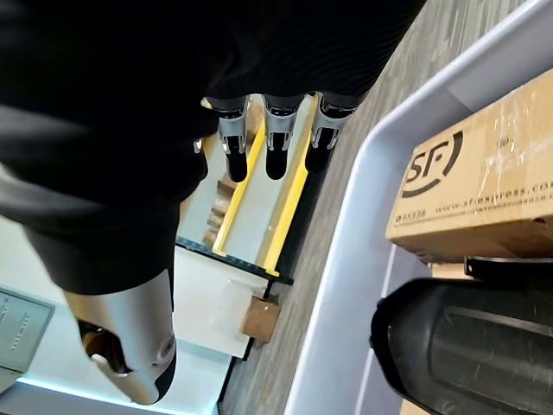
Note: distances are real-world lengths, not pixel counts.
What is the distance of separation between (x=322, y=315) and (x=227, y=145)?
0.787 ft

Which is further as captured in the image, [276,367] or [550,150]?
[276,367]

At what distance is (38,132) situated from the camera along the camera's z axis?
0.044 metres

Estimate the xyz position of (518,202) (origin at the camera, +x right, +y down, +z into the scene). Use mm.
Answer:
(178, -13, 189)

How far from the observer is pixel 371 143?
1.157 ft

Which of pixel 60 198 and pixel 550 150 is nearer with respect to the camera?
pixel 60 198

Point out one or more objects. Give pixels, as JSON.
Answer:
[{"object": "printed carton", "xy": [479, 191]}]

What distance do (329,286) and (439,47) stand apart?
42.84 inches

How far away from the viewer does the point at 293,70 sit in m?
0.080

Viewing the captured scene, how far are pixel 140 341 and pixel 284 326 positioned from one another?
1.314m

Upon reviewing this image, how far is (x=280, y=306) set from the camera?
4.651 ft

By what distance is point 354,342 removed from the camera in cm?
32.3

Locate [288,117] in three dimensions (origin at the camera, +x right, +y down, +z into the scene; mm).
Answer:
(14, -58, 152)

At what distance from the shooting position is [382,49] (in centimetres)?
7.7

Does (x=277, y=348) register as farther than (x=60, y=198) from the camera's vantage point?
Yes

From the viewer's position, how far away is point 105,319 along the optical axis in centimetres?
6.7

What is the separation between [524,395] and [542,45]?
0.848 feet

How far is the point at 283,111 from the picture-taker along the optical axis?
14.6cm
